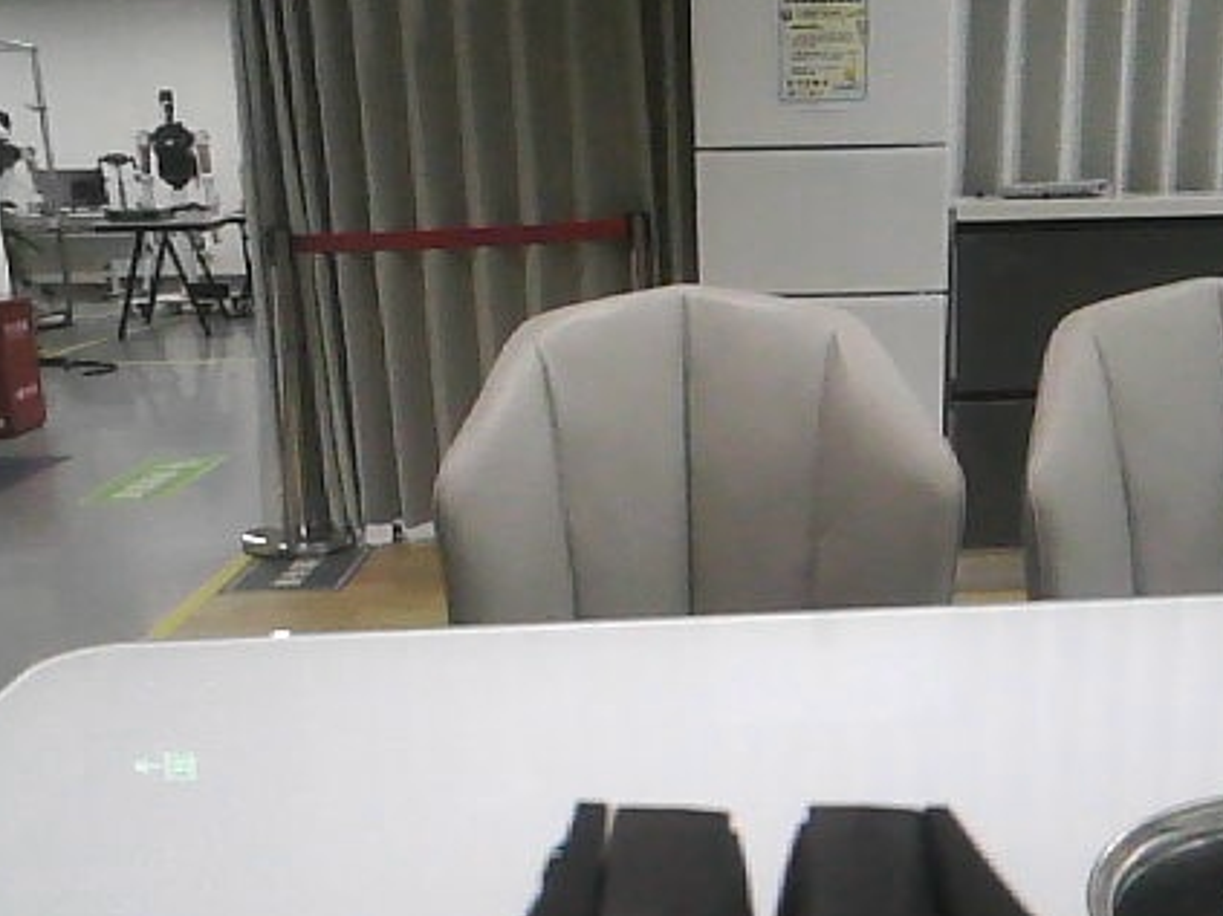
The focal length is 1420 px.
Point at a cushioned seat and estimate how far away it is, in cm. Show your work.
Pixel: (675, 449)
Edges: (444, 461), (941, 438)
Size in pixels = sqrt((941 - 444)^2 + (461 - 438)^2) = 498 px
Real size ≈ 41.9 cm
Distance from the camera = focal length * real size / size in pixels = 1420 * 41.9 / 498 = 119.5 cm
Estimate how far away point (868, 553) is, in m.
1.238
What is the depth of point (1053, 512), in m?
1.194
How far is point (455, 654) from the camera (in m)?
0.859
